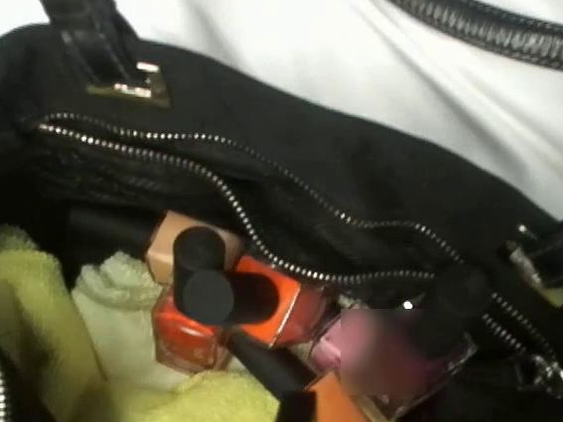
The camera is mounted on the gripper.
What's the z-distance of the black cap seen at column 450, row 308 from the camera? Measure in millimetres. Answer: approx. 219 mm
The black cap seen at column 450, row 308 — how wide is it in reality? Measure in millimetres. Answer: approx. 16 mm
